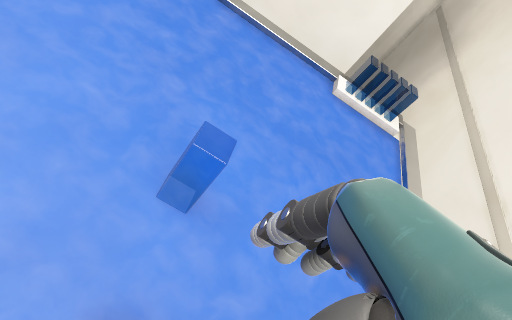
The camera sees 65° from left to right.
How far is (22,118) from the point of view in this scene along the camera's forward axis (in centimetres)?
46.7

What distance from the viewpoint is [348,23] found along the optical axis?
2005 mm

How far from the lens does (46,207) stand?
42.2cm

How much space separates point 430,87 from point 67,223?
188.3cm

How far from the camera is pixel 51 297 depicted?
377 millimetres

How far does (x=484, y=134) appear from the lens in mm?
1415

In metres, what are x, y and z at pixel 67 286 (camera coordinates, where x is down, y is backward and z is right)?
(0.122, -0.389, -0.182)

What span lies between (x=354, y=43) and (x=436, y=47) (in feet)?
1.47

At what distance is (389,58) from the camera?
262.9 cm

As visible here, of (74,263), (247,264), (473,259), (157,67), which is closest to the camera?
(473,259)

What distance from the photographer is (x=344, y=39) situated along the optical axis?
6.765 ft

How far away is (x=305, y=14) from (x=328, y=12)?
115 millimetres

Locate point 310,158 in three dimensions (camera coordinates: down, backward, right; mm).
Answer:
(-3, -716, 97)

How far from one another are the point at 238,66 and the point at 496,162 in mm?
980

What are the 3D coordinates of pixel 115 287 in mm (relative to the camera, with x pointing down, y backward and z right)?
(131, -412, -144)

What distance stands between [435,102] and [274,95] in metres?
1.31

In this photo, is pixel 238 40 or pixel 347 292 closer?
pixel 347 292

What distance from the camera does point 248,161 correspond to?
2.055 feet

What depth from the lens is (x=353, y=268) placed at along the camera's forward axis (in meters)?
0.11

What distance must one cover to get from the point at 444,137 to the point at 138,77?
1374mm

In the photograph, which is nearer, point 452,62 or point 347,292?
point 347,292

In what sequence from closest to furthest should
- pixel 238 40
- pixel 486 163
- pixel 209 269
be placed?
1. pixel 209 269
2. pixel 238 40
3. pixel 486 163

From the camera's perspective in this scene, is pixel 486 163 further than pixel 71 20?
Yes
